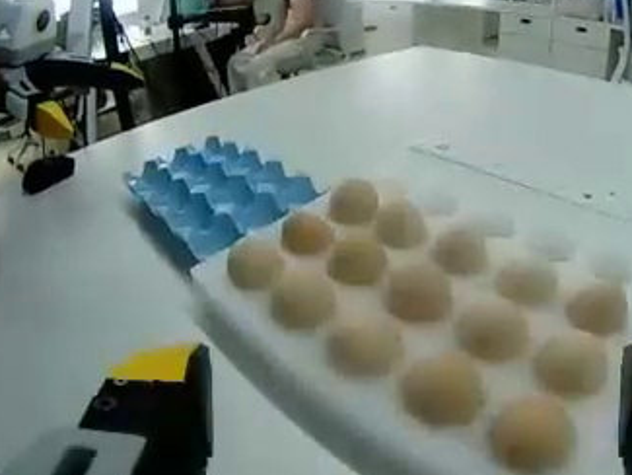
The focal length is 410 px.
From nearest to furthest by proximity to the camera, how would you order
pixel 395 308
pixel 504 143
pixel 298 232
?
pixel 395 308 → pixel 298 232 → pixel 504 143

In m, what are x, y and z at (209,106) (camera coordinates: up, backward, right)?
(0.241, -0.744, -0.215)

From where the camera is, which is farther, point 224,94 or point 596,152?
point 224,94

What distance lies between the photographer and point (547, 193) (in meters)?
0.380

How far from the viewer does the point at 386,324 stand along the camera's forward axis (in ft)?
0.760

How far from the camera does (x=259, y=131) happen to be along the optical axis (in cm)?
60.7

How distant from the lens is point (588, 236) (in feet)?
1.032

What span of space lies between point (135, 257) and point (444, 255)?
28.4 cm

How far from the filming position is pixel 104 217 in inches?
17.32

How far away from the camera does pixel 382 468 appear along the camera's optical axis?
0.195 m

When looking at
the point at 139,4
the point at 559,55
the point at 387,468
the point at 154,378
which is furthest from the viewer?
the point at 139,4

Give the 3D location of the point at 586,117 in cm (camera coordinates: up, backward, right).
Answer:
(18.2, -53.3, 43.3)

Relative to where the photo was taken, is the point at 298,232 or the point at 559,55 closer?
the point at 298,232

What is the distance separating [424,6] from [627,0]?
188.7 centimetres

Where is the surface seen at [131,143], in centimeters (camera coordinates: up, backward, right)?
(14.0, -63.0, -31.9)

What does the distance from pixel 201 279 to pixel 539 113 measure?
1.857ft

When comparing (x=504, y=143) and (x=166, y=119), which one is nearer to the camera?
(x=504, y=143)

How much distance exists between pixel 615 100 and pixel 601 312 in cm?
63.8

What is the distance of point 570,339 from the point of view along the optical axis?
0.187 metres

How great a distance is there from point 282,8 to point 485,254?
2415 millimetres

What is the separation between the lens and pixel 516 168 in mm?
433

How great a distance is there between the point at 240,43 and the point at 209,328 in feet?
7.712

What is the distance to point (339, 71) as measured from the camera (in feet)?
2.876
